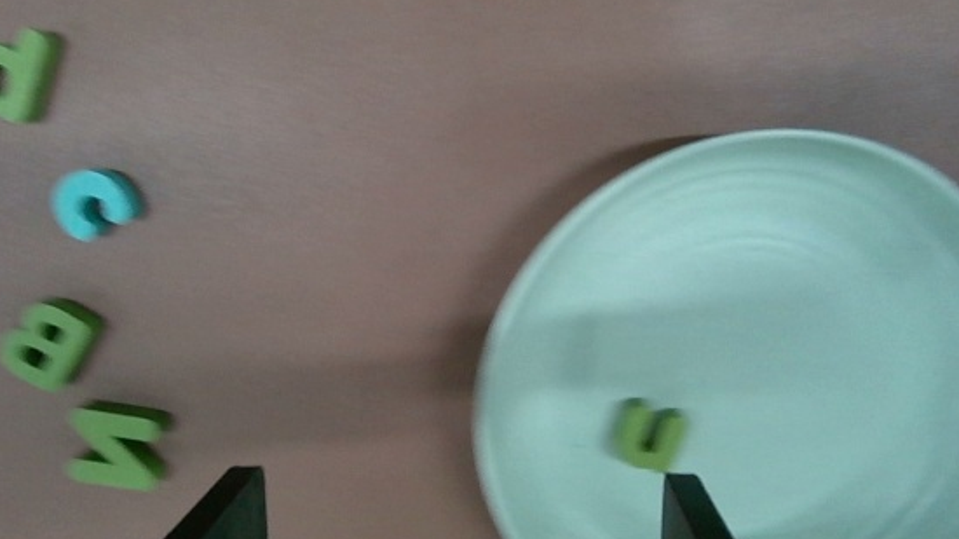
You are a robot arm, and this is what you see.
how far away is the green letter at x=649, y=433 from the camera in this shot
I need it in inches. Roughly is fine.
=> 10 inches
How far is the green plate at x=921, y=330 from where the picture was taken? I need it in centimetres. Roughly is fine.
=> 25 centimetres
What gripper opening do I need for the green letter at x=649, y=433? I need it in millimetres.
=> 26 millimetres
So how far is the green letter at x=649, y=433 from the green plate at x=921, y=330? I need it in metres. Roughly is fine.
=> 0.11 metres
